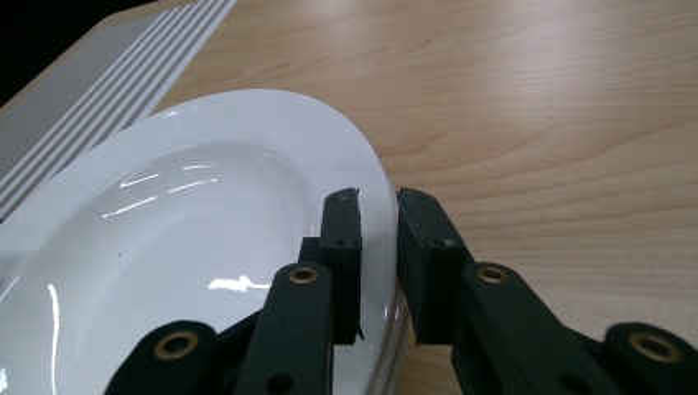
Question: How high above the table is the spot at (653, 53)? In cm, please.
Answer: 0.0 centimeters

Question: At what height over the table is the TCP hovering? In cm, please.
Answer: 5.7 centimeters

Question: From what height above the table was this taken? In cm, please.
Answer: 15.1 centimeters

